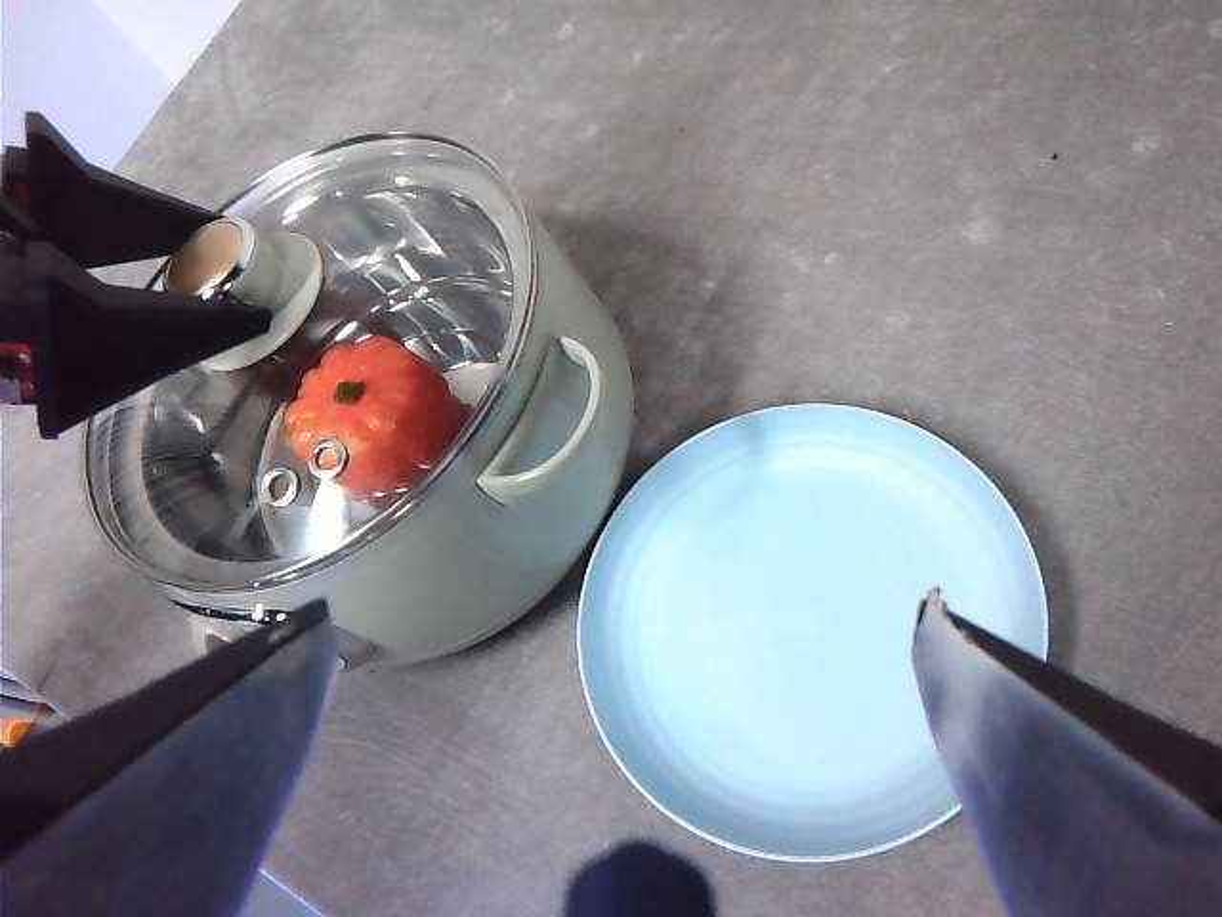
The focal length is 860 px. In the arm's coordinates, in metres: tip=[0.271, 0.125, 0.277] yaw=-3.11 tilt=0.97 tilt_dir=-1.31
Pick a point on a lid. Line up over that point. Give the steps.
Lid: at (411, 228)
Where the gripper would land: (822, 847)
Offset right in the picture: about -0.170 m
Offset up in the picture: about 0.293 m
Picture right, in the arm's axes = (cos(yaw), sin(yaw)) = (cos(-3.11), sin(-3.11)) = (-1.000, -0.032)
Picture up, in the arm's axes = (-sin(yaw), cos(yaw)) = (0.032, -1.000)
Move = offset right * picture right + offset up * picture up = -0.170 * (-1.000, -0.032) + 0.293 * (0.032, -1.000) = (0.179, -0.288) m
New position = tip + move = (0.271, 0.125) + (0.179, -0.288) = (0.450, -0.163) m
Distance to move = sqrt(0.179^2 + (-0.288)^2) = 0.339 m
Lined up to begin with (within 0.02 m)? 0.339 >= 0.02, so no
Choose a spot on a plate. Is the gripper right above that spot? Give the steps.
Plate: at (814, 631)
Where the gripper would land: (822, 847)
Offset right in the picture: about 0.005 m
Offset up in the picture: about 0.089 m
Picture right, in the arm's axes = (cos(yaw), sin(yaw)) = (cos(-3.11), sin(-3.11)) = (-1.000, -0.032)
Picture up, in the arm's axes = (-sin(yaw), cos(yaw)) = (0.032, -1.000)
Move = offset right * picture right + offset up * picture up = 0.005 * (-1.000, -0.032) + 0.089 * (0.032, -1.000) = (-0.002, -0.089) m
New position = tip + move = (0.271, 0.125) + (-0.002, -0.089) = (0.269, 0.036) m
Distance to move = sqrt((-0.002)^2 + (-0.089)^2) = 0.089 m
Lined up (within 0.02 m)? 0.089 >= 0.02, so no
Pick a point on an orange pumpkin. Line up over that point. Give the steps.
Orange pumpkin: at (373, 411)
Where the gripper would land: (822, 847)
Offset right in the picture: about -0.175 m
Offset up in the picture: about 0.180 m
Picture right, in the arm's axes = (cos(yaw), sin(yaw)) = (cos(-3.11), sin(-3.11)) = (-1.000, -0.032)
Picture up, in the arm's axes = (-sin(yaw), cos(yaw)) = (0.032, -1.000)
Move = offset right * picture right + offset up * picture up = -0.175 * (-1.000, -0.032) + 0.180 * (0.032, -1.000) = (0.181, -0.174) m
New position = tip + move = (0.271, 0.125) + (0.181, -0.174) = (0.452, -0.049) m
Distance to move = sqrt(0.181^2 + (-0.174)^2) = 0.251 m
Lined up to begin with (within 0.02 m)? 0.251 >= 0.02, so no
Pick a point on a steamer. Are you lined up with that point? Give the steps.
Steamer: at (514, 554)
Where the gripper would land: (822, 847)
Offset right in the picture: about -0.115 m
Offset up in the picture: about 0.115 m
Picture right, in the arm's axes = (cos(yaw), sin(yaw)) = (cos(-3.11), sin(-3.11)) = (-1.000, -0.032)
Picture up, in the arm's axes = (-sin(yaw), cos(yaw)) = (0.032, -1.000)
Move = offset right * picture right + offset up * picture up = -0.115 * (-1.000, -0.032) + 0.115 * (0.032, -1.000) = (0.119, -0.111) m
New position = tip + move = (0.271, 0.125) + (0.119, -0.111) = (0.390, 0.014) m
Distance to move = sqrt(0.119^2 + (-0.111)^2) = 0.163 m
Lined up (within 0.02 m)? 0.163 >= 0.02, so no
